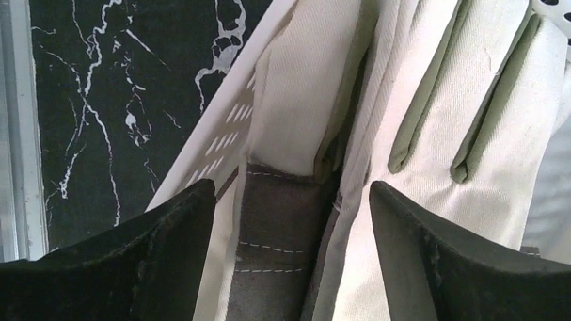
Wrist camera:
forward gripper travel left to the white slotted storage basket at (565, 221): 2 centimeters.
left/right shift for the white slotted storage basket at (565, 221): Right: 16 centimeters.
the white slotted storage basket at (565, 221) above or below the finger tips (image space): Below.
